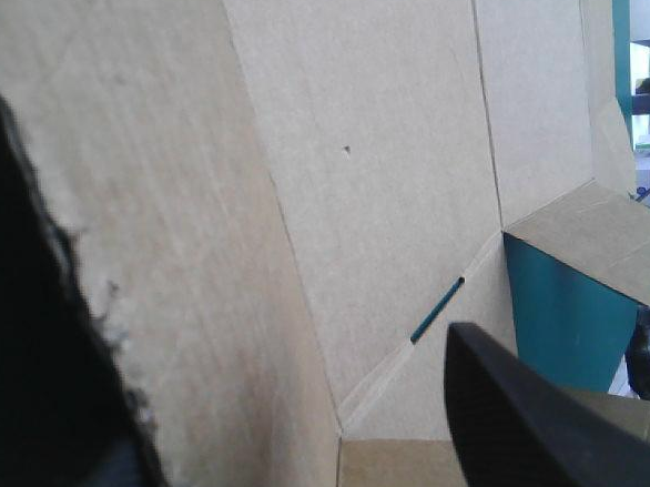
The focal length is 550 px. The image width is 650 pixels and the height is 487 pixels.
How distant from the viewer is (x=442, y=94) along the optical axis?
26.1cm

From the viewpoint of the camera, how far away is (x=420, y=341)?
0.249 m

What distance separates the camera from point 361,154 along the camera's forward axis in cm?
20.9

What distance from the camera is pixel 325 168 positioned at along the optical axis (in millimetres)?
192

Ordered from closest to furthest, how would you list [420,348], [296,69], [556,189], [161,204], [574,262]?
[161,204], [296,69], [420,348], [574,262], [556,189]

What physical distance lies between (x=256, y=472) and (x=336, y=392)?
0.090 meters

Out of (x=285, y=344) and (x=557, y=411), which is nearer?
(x=557, y=411)

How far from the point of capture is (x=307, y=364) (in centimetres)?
17.0

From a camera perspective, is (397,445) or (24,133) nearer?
(24,133)

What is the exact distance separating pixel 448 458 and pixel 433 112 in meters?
0.149

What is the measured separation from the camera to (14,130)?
65 mm

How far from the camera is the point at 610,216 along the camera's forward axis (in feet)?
1.118

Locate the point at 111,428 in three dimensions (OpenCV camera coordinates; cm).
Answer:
(-3.1, 2.7, 8.0)

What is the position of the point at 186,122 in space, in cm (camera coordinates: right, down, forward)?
(-2.7, -2.4, 10.6)

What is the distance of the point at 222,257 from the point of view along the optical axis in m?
0.110

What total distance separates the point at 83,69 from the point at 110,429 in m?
0.052

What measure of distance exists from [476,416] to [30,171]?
0.082 metres

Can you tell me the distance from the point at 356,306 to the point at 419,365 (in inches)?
2.33

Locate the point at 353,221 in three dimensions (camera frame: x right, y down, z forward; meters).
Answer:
(0.011, -0.008, 0.206)

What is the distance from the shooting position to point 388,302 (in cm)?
22.7

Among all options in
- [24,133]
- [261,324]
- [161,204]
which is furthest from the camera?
[261,324]

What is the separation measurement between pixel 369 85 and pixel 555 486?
17.1 cm
